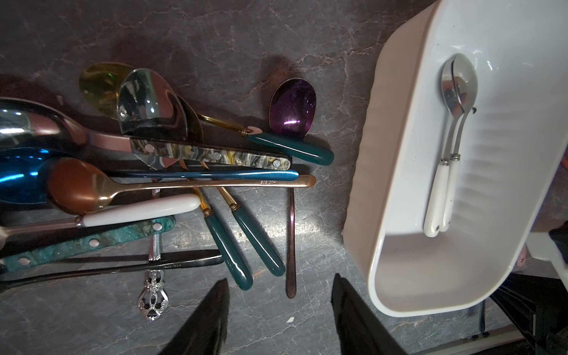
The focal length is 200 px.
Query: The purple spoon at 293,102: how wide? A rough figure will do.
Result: My estimate is 4 cm.
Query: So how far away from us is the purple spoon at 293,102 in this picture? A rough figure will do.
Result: I'd say 15 cm.
